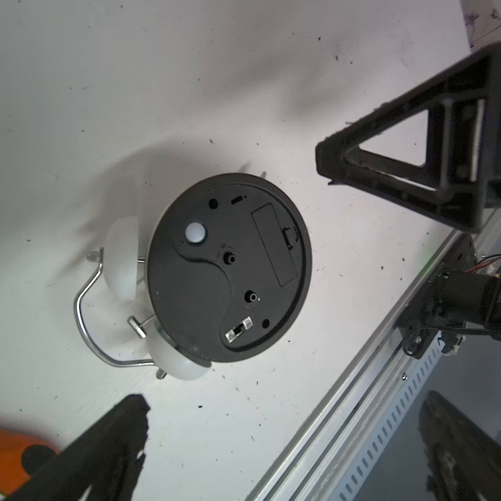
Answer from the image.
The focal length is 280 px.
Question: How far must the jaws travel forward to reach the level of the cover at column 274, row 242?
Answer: 4.5in

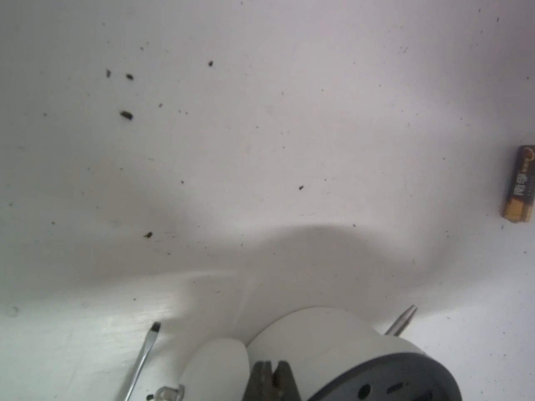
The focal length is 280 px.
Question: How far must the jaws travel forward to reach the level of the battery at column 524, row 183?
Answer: 4.6in

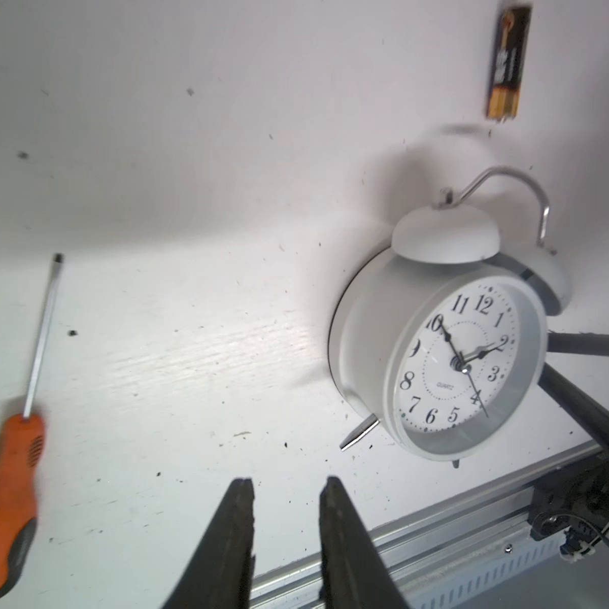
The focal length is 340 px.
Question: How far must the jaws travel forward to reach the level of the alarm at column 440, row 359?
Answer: 3.9in

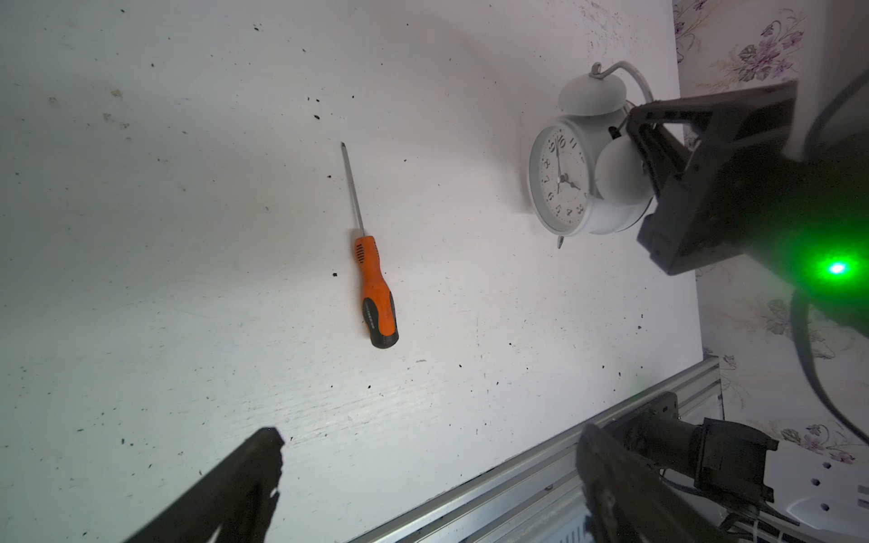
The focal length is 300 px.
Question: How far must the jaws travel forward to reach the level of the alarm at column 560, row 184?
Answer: 9.0in

